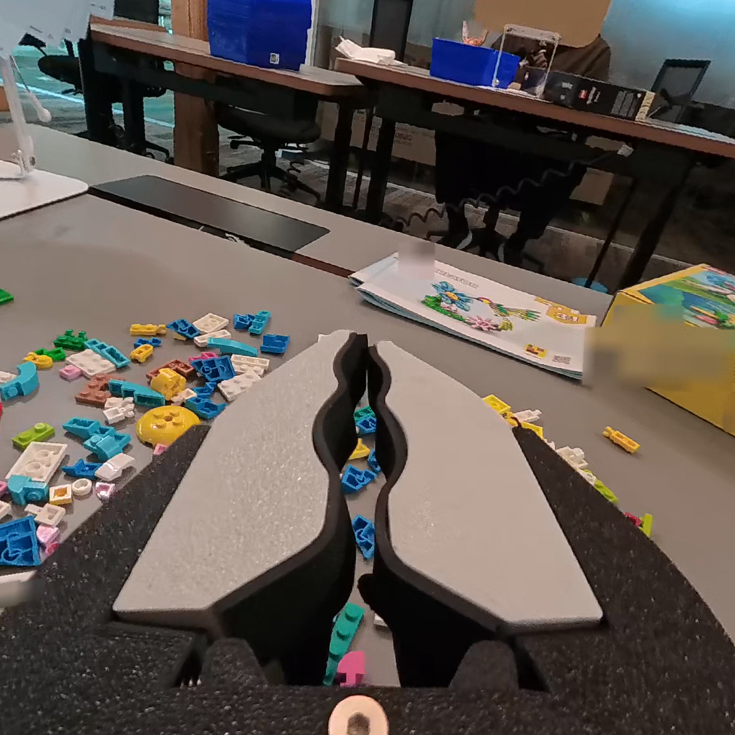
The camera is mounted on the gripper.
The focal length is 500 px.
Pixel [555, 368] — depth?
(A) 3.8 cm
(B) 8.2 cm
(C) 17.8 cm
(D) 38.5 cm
(D)
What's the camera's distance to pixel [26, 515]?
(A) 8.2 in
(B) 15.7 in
(A)
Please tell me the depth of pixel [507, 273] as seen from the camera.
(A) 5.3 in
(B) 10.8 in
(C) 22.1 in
(C)
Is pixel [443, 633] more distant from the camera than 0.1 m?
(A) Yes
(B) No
(B)
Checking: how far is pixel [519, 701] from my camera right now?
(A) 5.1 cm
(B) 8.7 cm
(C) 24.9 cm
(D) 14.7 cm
(A)
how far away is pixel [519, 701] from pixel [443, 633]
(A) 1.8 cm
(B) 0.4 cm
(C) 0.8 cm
(A)
